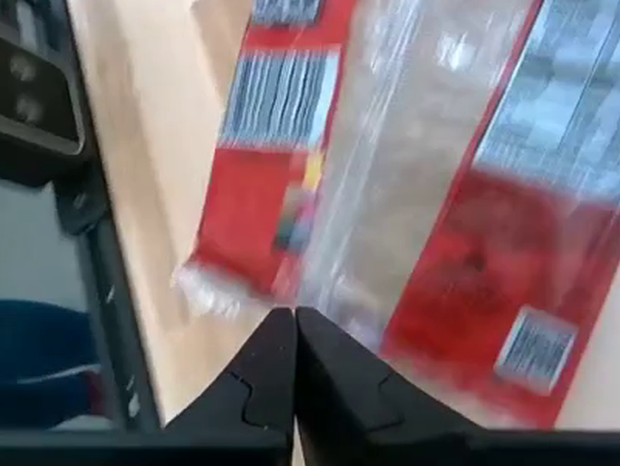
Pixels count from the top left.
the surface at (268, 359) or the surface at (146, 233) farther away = surface at (146, 233)
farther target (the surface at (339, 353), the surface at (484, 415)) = surface at (484, 415)
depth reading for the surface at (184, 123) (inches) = 7.3
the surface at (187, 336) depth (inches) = 6.8
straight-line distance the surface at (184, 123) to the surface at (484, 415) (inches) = 5.4
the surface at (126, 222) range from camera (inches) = 7.5
